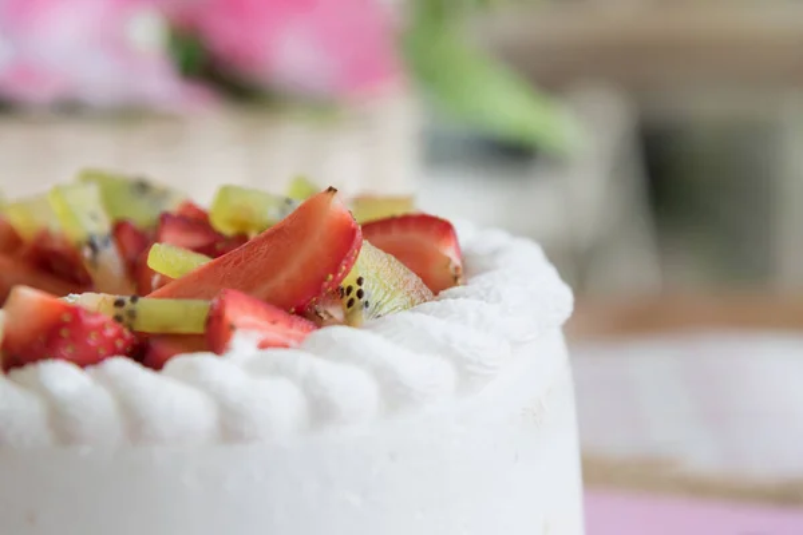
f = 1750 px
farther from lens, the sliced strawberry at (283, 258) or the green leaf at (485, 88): green leaf
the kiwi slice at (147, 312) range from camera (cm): 29.7
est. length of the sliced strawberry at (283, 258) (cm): 3.8
